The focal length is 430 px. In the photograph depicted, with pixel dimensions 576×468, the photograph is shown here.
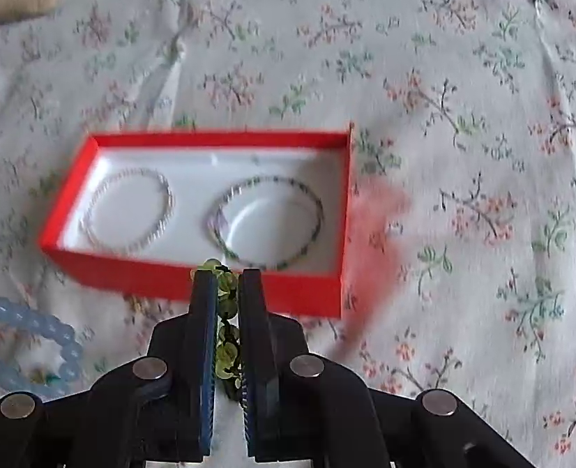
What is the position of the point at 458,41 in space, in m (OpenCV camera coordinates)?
(0.152, -0.158, 0.322)

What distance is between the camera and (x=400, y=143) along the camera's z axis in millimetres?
290

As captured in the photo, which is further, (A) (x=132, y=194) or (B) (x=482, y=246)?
(A) (x=132, y=194)

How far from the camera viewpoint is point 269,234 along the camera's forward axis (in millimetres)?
241

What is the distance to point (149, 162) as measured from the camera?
27.4cm

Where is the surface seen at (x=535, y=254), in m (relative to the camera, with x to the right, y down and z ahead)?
(0.155, 0.018, 0.237)

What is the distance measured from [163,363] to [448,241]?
0.212m

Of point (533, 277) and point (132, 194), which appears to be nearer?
point (533, 277)

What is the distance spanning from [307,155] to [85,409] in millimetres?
209

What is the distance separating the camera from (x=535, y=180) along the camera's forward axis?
0.259m

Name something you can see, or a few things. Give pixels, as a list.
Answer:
- green bead bracelet (225, 331)
- white beaded bracelet (127, 209)

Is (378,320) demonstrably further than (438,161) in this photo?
No

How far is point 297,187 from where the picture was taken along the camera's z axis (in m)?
0.250

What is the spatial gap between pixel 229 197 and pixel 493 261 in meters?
0.166

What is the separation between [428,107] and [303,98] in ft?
0.319

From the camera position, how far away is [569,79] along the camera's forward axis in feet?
0.925

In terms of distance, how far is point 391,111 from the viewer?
0.997ft

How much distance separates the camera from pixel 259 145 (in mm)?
257
